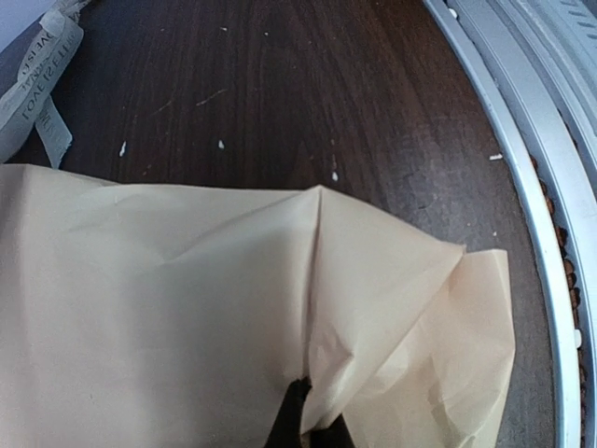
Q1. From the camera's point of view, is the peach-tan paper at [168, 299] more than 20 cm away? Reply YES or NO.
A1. NO

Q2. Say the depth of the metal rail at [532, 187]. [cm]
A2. approx. 11 cm

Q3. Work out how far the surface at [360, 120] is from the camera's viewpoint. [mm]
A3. approx. 127 mm

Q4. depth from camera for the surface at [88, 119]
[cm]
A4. approx. 17 cm

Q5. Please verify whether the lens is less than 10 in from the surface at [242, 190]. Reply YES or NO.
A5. YES

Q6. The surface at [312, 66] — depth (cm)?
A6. approx. 14 cm

